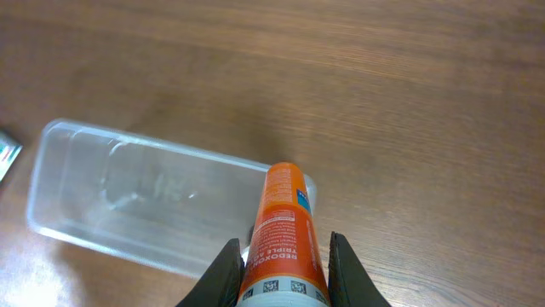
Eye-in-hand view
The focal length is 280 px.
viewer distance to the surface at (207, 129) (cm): 39.9
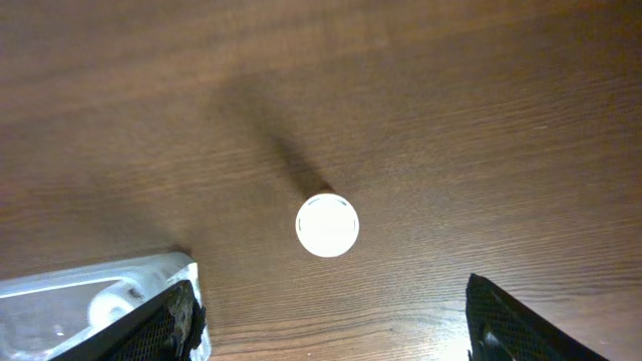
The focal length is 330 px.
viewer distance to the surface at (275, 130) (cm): 31.6
